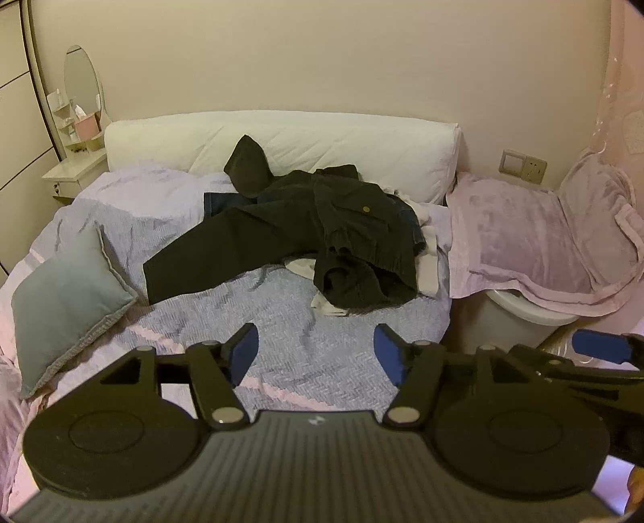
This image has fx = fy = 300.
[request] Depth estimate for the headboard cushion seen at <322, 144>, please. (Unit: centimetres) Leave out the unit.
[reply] 79.8
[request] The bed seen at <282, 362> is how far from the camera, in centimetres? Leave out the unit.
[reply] 52.8
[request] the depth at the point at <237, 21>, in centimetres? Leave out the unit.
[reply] 73.1
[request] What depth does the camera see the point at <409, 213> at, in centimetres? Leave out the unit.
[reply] 67.0
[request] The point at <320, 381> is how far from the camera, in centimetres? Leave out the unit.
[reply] 49.3
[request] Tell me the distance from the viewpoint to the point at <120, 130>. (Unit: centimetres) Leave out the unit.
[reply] 100.4
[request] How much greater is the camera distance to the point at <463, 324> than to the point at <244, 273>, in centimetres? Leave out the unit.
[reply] 13.4
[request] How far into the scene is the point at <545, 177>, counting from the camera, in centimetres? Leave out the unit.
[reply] 77.4
